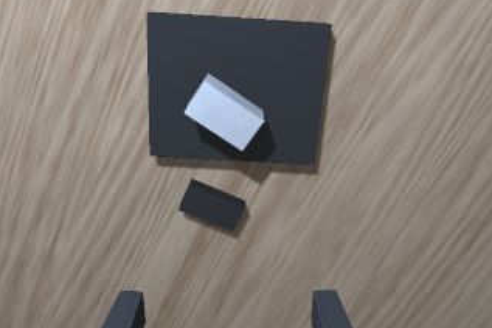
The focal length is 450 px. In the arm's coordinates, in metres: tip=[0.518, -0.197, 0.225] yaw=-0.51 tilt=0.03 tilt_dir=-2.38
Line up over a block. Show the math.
Block: at (225, 112)
Going straight down, the gripper lands at: (237, 112)
Gap right in the picture ≈ -0.010 m
Gap up in the picture ≈ 0.000 m
Picture right, in the arm's axes = (cos(yaw), sin(yaw)) = (cos(-0.51), sin(-0.51)) = (0.873, -0.488)
Picture up, in the arm's axes = (-sin(yaw), cos(yaw)) = (0.488, 0.873)
Move = gap right × picture right + gap up × picture up = -0.010 × (0.873, -0.488) + 0.000 × (0.488, 0.873) = (-0.009, 0.005) m
Goal = tip + move = (0.518, -0.197) + (-0.009, 0.005) = (0.509, -0.192) m
Length of the move = √((-0.009)² + 0.005²) = 0.010 m
Lined up before moving (within 0.02 m)? 0.010 < 0.02, so yes
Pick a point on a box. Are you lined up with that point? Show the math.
Box: at (247, 67)
Going straight down, the gripper lands at: (237, 112)
Gap right in the picture ≈ 0.010 m
Gap up in the picture ≈ 0.033 m
Picture right, in the arm's axes = (cos(yaw), sin(yaw)) = (cos(-0.51), sin(-0.51)) = (0.873, -0.488)
Picture up, in the arm's axes = (-sin(yaw), cos(yaw)) = (0.488, 0.873)
Move = gap right × picture right + gap up × picture up = 0.010 × (0.873, -0.488) + 0.033 × (0.488, 0.873) = (0.025, 0.024) m
Goal = tip + move = (0.518, -0.197) + (0.025, 0.024) = (0.543, -0.173) m
Length of the move = √(0.025² + 0.024²) = 0.035 m
Lined up (within 0.02 m)? 0.035 ≥ 0.02, so no
